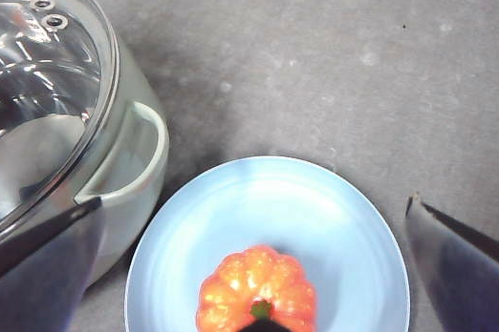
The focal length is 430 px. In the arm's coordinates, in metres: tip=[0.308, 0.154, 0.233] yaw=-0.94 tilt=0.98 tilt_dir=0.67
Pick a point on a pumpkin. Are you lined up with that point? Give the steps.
Pumpkin: pixel (255, 283)
Spot straight below the gripper: (268, 315)
Gap right in the image ≈ -0.008 m
Gap up in the image ≈ 0.018 m
Image right, in the arm's axes = (cos(yaw), sin(yaw)) = (cos(-0.94), sin(-0.94)) = (0.590, -0.808)
Image up, in the arm's axes = (-sin(yaw), cos(yaw)) = (0.808, 0.590)
Move = gap right × image right + gap up × image up = -0.008 × (0.590, -0.808) + 0.018 × (0.808, 0.590) = (0.010, 0.017) m
Goal = tip + move = (0.308, 0.154) + (0.010, 0.017) = (0.318, 0.171) m
Length of the move = √(0.010² + 0.017²) = 0.01972 m
Lined up (within 0.02 m)? 0.01972 < 0.02, so yes
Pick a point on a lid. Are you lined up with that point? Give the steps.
Lid: pixel (21, 88)
Spot straight below the gripper: (268, 315)
Gap right in the image ≈ -0.215 m
Gap up in the image ≈ 0.185 m
Image right, in the arm's axes = (cos(yaw), sin(yaw)) = (cos(-0.94), sin(-0.94)) = (0.590, -0.808)
Image up, in the arm's axes = (-sin(yaw), cos(yaw)) = (0.808, 0.590)
Move = gap right × image right + gap up × image up = -0.215 × (0.590, -0.808) + 0.185 × (0.808, 0.590) = (0.023, 0.283) m
Goal = tip + move = (0.308, 0.154) + (0.023, 0.283) = (0.331, 0.437) m
Length of the move = √(0.023² + 0.283²) = 0.284 m
Lined up (within 0.02 m)? 0.284 ≥ 0.02, so no
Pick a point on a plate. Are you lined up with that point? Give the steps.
Plate: pixel (259, 203)
Spot straight below the gripper: (268, 315)
Gap right in the image ≈ -0.008 m
Gap up in the image ≈ 0.096 m
Image right, in the arm's axes = (cos(yaw), sin(yaw)) = (cos(-0.94), sin(-0.94)) = (0.590, -0.808)
Image up, in the arm's axes = (-sin(yaw), cos(yaw)) = (0.808, 0.590)
Move = gap right × image right + gap up × image up = -0.008 × (0.590, -0.808) + 0.096 × (0.808, 0.590) = (0.073, 0.063) m
Goal = tip + move = (0.308, 0.154) + (0.073, 0.063) = (0.381, 0.217) m
Length of the move = √(0.073² + 0.063²) = 0.096 m
Lined up (within 0.02 m)? 0.096 ≥ 0.02, so no
